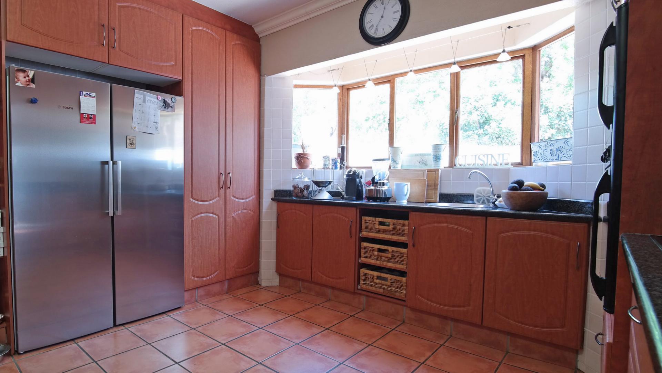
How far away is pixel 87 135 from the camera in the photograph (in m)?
2.18

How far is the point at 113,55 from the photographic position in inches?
93.2

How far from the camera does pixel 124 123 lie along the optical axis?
2.36 meters

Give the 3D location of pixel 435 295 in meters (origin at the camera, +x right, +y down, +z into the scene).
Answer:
(0.71, 0.74, 2.29)

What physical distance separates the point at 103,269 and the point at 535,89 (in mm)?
3387

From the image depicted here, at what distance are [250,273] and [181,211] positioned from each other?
0.99 m

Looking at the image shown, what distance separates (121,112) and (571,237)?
2.90 metres

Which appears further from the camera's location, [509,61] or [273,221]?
[273,221]

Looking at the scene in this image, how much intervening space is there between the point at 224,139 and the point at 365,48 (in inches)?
57.0

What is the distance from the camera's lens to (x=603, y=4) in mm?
1827

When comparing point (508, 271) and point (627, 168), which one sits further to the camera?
point (508, 271)

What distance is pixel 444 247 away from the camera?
2250 millimetres

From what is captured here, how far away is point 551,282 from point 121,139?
9.34ft

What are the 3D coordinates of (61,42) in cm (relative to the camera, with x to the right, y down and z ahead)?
(-170, -91, 213)

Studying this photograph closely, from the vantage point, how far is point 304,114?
147 inches

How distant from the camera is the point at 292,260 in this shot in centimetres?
318

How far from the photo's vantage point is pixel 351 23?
110 inches

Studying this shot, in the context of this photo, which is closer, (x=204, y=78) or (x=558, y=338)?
(x=558, y=338)

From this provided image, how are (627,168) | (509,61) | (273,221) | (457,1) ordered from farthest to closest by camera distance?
1. (273,221)
2. (509,61)
3. (457,1)
4. (627,168)

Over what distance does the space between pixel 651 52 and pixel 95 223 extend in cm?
289

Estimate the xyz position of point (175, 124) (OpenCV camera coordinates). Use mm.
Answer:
(-1220, -483, 2654)

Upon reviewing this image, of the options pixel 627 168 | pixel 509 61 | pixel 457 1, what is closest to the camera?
pixel 627 168

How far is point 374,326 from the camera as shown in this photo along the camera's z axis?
2.44m
